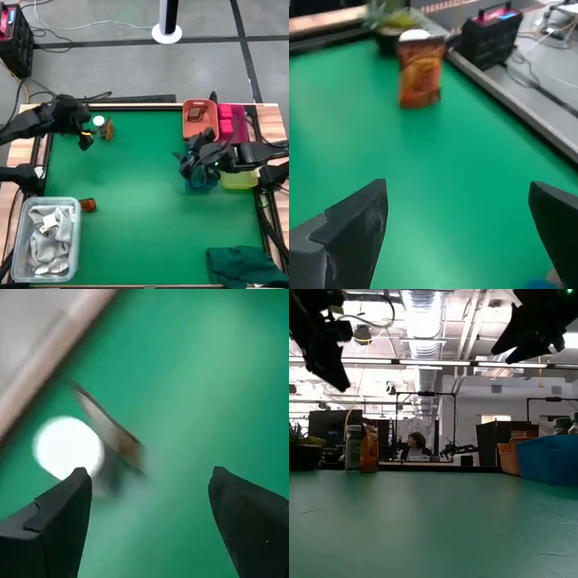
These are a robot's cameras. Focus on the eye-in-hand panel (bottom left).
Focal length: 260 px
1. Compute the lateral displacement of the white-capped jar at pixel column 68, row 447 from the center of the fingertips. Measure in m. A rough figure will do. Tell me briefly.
It comes to 0.05 metres left.
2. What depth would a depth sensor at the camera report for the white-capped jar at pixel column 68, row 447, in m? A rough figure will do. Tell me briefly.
Looks like 0.20 metres.
